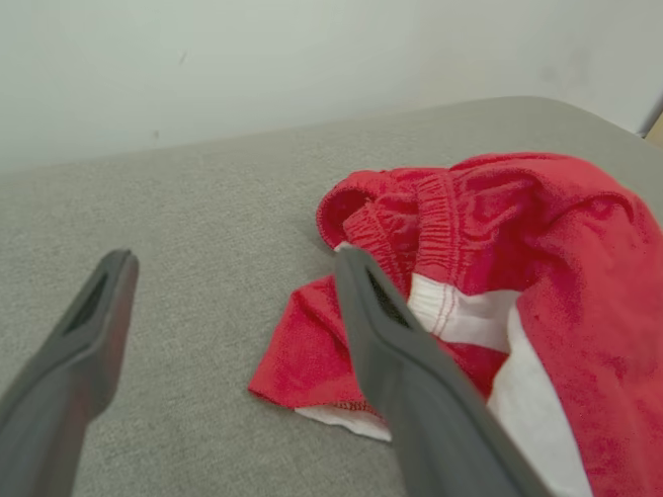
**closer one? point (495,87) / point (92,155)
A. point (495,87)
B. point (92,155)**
B. point (92,155)

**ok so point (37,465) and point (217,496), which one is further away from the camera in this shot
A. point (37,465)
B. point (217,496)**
B. point (217,496)

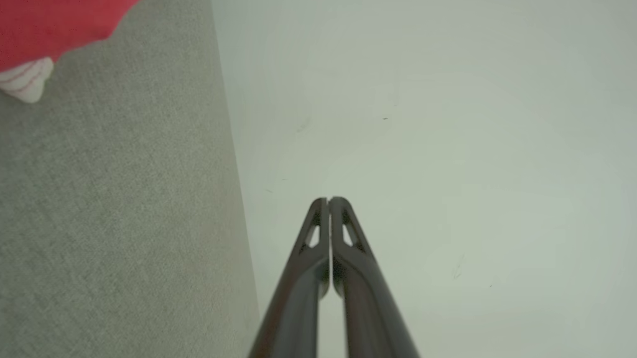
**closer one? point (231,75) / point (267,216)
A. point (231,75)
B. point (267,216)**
A. point (231,75)

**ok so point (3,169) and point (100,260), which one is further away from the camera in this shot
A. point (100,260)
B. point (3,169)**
A. point (100,260)

